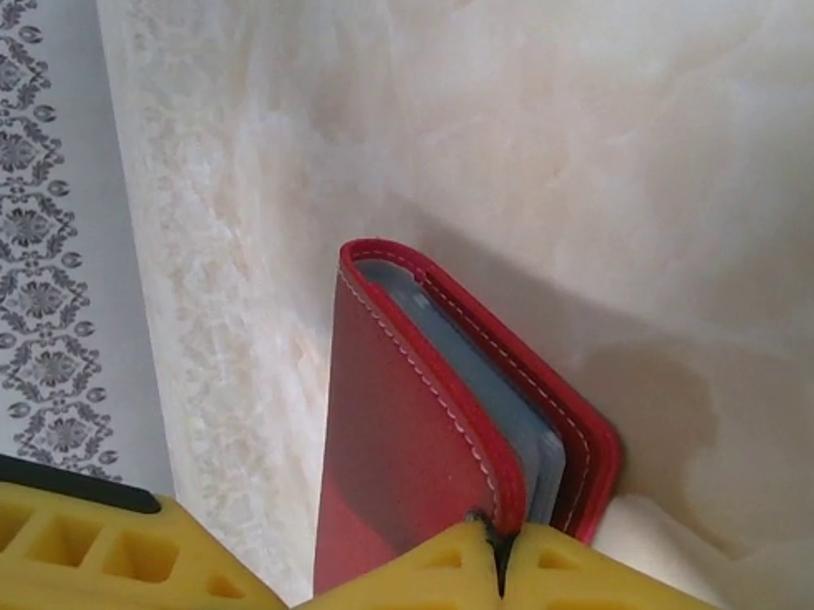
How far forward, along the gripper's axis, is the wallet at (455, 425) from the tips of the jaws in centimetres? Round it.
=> 1 cm
